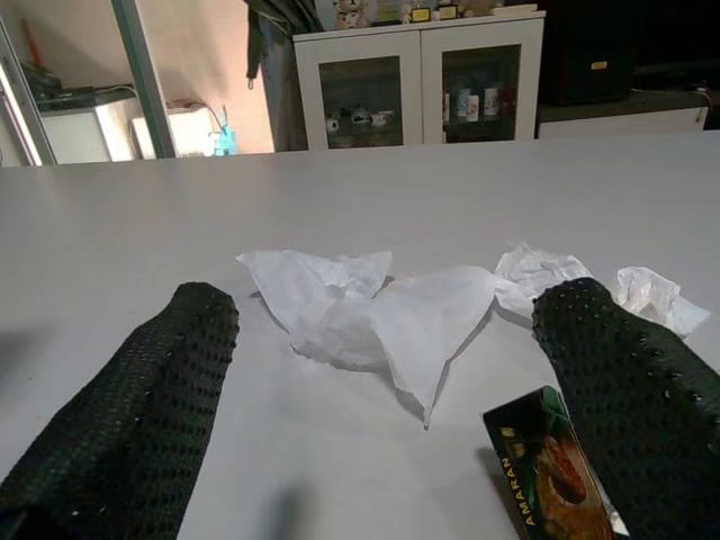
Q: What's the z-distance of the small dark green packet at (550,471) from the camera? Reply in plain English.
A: It's about 13.1 centimeters away.
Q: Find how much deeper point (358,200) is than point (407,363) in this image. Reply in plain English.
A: Point (358,200) is 24.4 centimeters farther back.
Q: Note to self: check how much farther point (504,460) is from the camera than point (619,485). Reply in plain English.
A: My estimate is 6.5 centimeters.
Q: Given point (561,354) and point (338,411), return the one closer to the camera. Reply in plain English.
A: It's point (561,354).
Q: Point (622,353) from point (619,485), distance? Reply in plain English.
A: 2.2 centimeters
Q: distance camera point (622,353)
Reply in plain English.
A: About 7.4 centimeters.
